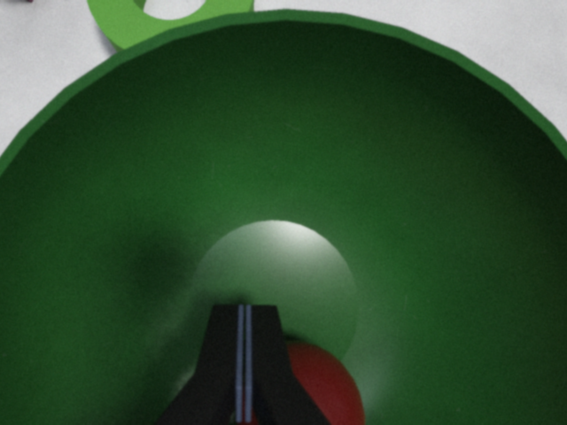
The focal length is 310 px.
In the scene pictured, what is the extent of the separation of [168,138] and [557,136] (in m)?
0.10

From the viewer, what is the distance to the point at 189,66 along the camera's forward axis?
8.3 centimetres

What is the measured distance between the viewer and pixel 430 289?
0.12 metres

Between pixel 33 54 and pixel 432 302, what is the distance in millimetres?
189

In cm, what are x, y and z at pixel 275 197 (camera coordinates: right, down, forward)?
(-0.4, -0.6, 12.4)

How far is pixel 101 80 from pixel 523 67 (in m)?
0.17

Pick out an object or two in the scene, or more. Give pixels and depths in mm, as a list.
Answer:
- bowl (293, 211): 125 mm
- ball (321, 384): 87 mm

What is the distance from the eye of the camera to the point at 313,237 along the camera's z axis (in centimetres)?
12.7

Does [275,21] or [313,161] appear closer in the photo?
[275,21]

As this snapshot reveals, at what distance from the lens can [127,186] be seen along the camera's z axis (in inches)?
3.93

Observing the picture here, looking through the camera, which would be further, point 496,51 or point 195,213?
point 496,51

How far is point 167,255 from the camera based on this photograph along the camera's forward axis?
0.12m

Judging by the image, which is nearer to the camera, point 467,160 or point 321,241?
point 467,160

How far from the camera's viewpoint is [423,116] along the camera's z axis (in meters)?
0.10

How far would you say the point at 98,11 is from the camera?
10.7 cm

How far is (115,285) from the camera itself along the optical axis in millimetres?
106

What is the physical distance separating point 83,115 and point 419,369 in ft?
0.45

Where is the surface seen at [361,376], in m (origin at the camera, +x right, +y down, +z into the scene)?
(0.029, 0.063, 0.124)
